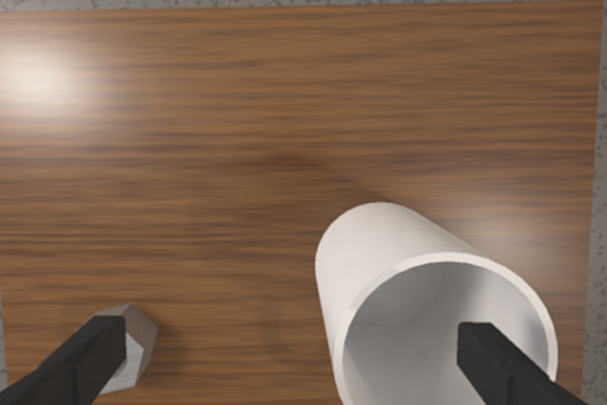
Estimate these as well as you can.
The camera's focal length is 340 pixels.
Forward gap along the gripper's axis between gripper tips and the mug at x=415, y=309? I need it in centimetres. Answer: 9.3 centimetres
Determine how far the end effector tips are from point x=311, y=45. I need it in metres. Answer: 0.149 metres
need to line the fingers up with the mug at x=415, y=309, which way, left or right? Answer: right
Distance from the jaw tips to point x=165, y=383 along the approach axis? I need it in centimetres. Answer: 9.7 centimetres
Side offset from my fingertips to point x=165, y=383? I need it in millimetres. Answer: left: 77 millimetres
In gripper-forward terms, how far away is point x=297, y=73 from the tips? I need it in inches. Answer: 3.8 inches
